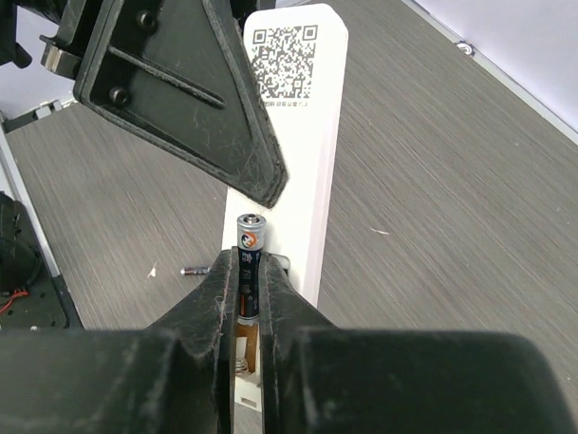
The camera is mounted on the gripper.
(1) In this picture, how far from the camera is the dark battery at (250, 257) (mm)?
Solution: 137 mm
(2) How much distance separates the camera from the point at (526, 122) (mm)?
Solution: 638 mm
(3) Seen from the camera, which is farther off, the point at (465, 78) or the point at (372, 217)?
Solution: the point at (465, 78)
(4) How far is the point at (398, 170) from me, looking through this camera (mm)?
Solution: 586 mm
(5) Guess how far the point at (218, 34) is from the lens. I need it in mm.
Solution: 140 mm
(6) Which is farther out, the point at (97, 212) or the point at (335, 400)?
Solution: the point at (97, 212)
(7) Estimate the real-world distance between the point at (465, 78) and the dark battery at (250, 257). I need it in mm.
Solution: 655 mm
